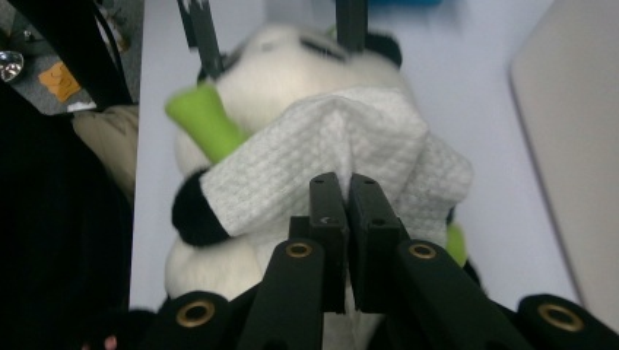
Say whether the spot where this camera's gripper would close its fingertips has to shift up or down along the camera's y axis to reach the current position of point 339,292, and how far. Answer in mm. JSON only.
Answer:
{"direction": "down", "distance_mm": 23}

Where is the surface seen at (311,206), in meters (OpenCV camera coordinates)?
(0.001, 0.008, 0.085)

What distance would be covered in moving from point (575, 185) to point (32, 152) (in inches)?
16.21

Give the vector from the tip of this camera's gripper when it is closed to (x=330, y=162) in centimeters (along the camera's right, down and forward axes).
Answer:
(-0.1, -1.1, 0.1)

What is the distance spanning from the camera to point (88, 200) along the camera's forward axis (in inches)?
11.55

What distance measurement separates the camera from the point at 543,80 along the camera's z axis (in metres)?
0.22

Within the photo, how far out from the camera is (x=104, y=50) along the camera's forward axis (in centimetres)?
45.3

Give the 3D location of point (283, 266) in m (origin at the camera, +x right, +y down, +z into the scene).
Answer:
(-0.005, 0.019, 0.064)

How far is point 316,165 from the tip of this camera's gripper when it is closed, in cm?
1.2

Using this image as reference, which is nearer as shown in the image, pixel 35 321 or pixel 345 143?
pixel 345 143

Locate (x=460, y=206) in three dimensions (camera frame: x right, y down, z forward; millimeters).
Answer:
(110, 23, 230)

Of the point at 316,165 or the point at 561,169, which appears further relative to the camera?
the point at 561,169

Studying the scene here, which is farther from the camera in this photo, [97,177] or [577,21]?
[97,177]

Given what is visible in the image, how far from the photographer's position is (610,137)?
6.88 inches

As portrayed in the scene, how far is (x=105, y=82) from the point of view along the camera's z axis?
48.6cm

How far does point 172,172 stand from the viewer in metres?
0.25

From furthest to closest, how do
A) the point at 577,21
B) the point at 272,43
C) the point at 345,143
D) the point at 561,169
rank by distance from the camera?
the point at 561,169, the point at 577,21, the point at 272,43, the point at 345,143

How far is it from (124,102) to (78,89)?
0.73 m

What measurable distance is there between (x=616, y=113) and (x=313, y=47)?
0.550 ft

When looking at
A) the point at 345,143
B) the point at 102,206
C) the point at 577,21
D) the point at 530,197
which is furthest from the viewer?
the point at 102,206

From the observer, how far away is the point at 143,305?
0.690 feet

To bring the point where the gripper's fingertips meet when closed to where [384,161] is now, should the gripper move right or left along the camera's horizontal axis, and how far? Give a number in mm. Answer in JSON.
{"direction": "right", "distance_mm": 19}

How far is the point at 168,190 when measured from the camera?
0.24 metres

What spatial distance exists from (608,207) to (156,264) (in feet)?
0.93

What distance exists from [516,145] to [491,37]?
0.11 m

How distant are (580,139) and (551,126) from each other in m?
0.03

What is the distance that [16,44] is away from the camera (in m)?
1.14
